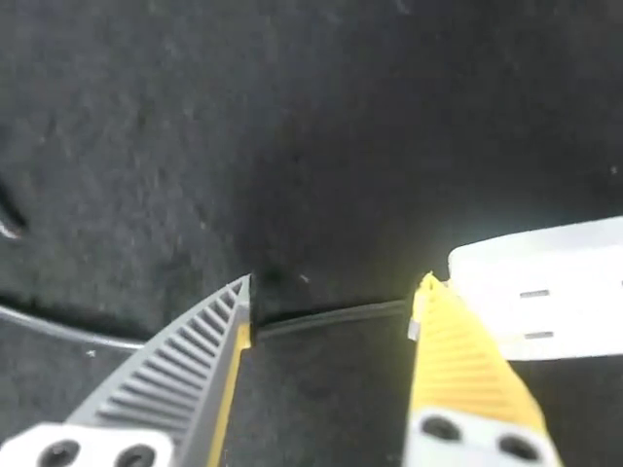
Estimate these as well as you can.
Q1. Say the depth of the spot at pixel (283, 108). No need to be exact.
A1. 0.11 m

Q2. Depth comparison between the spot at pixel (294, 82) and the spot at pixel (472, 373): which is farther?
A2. the spot at pixel (294, 82)

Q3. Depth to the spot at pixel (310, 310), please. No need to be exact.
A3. 0.13 m

